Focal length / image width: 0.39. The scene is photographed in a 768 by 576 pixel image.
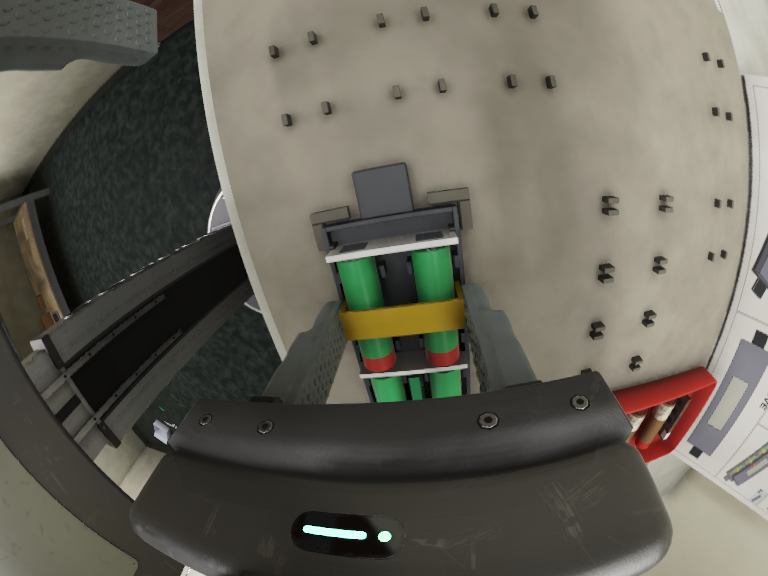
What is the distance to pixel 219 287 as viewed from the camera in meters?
0.657

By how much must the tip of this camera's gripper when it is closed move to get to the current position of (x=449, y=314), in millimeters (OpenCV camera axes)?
(21, 1, -15)

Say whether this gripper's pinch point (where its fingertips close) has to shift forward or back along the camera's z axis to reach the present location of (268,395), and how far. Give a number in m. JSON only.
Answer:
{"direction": "back", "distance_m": 0.061}

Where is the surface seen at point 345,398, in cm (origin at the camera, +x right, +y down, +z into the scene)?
(-2.7, 7.9, 20.1)

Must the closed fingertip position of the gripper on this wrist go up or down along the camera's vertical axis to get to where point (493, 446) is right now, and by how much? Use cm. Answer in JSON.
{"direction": "down", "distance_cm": 1.9}

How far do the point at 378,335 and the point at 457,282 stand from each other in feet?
0.160

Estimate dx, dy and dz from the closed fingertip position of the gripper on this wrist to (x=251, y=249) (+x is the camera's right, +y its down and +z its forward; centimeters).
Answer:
(-8.7, -3.3, 0.7)

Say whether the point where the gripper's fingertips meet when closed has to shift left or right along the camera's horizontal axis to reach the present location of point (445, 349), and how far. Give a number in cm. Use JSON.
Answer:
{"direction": "right", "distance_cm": 2.2}

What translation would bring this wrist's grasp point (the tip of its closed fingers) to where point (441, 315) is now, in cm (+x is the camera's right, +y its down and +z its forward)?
(1.7, 0.2, -1.5)

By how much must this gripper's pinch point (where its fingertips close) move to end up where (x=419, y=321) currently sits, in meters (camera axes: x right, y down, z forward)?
(0.007, 0.005, -0.012)

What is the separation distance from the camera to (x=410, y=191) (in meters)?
0.133

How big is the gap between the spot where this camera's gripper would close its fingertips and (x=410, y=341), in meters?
0.028

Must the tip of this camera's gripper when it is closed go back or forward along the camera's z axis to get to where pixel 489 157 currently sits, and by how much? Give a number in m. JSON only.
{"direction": "back", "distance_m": 0.026}

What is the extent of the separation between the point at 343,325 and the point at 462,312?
5.8 centimetres

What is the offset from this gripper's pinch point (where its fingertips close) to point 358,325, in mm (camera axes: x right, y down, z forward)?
(-22, 7, -8)

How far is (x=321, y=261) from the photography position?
15.8 cm

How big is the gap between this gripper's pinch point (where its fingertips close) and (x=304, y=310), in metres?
0.061

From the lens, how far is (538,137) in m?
0.119

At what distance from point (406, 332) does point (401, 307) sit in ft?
0.046

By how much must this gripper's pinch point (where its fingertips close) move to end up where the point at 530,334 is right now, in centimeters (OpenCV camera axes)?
(7.9, 1.7, 1.3)
